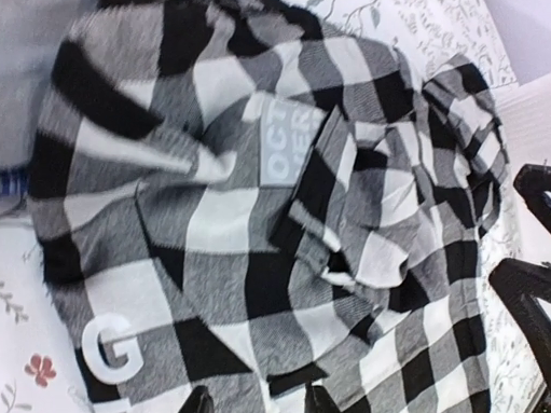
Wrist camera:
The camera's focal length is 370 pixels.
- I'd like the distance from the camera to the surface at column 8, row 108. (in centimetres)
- 8.2 centimeters
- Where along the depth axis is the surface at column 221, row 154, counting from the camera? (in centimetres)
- 13.8 centimeters
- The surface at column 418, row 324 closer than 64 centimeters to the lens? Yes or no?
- yes
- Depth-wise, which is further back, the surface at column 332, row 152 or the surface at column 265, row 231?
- the surface at column 332, row 152
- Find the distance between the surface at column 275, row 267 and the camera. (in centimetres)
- 20.4 centimeters
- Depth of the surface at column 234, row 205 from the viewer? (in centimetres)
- 18.8 centimeters
